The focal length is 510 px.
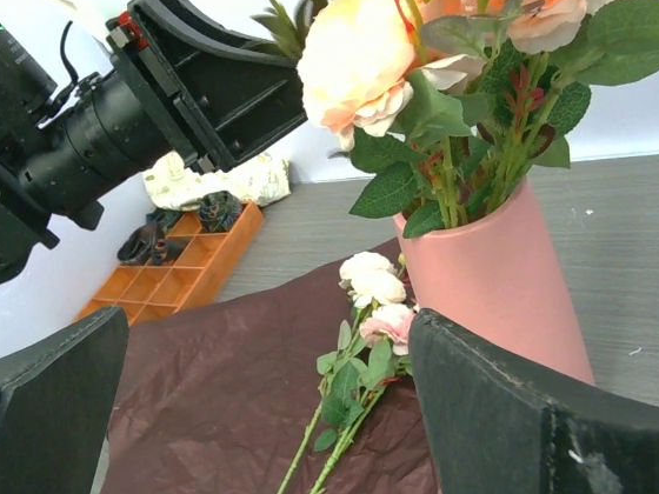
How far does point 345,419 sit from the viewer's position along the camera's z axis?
561 mm

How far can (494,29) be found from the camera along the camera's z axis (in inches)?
7.57

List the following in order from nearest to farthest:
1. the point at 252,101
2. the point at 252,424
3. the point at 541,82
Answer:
the point at 541,82, the point at 252,101, the point at 252,424

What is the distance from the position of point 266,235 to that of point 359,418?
448 mm

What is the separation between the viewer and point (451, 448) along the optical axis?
0.118 m

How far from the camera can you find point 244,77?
0.883 ft

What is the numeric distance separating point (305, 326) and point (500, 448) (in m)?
0.622

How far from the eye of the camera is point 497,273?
1.097 feet

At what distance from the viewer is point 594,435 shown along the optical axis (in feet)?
0.221

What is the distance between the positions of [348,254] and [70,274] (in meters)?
0.523

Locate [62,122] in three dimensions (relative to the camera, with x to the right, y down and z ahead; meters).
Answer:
(-0.159, -0.074, 0.288)

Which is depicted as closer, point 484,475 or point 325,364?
point 484,475

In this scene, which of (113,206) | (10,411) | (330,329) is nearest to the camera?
(10,411)

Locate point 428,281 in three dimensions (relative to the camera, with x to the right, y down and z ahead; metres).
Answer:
(0.067, 0.024, 0.356)

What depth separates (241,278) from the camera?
0.854 meters

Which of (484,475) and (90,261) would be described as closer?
(484,475)

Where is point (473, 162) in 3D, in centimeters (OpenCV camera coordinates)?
(7.4, -4.4, 27.6)

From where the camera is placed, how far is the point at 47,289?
865 mm

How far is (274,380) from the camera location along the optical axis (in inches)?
25.80

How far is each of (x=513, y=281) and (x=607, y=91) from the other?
0.465 meters

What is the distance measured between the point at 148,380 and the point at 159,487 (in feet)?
0.537

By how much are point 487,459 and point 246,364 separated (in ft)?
2.064

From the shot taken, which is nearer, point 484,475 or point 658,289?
point 484,475
